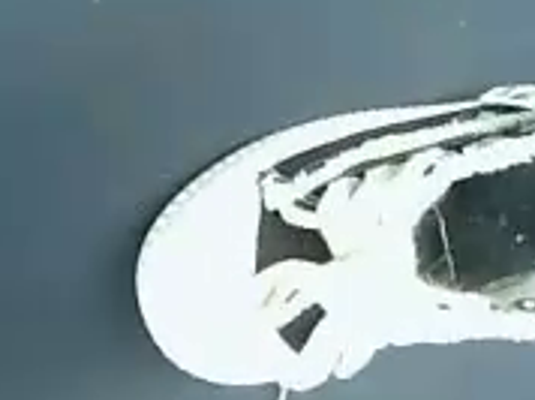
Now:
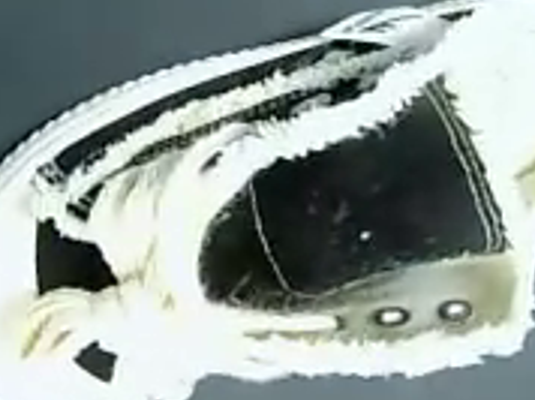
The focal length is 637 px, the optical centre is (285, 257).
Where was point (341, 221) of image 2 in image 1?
[502, 227]
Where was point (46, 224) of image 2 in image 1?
[272, 213]
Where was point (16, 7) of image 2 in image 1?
[225, 48]
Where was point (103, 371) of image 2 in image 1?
[300, 338]
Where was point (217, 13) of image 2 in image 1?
[383, 78]
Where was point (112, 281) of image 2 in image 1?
[332, 258]
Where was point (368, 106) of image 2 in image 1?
out of view
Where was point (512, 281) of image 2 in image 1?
out of view
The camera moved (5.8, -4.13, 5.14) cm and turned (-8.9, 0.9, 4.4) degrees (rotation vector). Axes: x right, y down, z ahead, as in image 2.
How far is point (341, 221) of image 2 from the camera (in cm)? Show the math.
Match in image 1: (502, 227)
Lens distortion: too large to triangulate
Estimated depth ~ 16.4 cm
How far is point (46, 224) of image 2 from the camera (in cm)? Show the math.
Match in image 1: (272, 213)
Lens distortion: too large to triangulate
Estimated depth ~ 17.9 cm
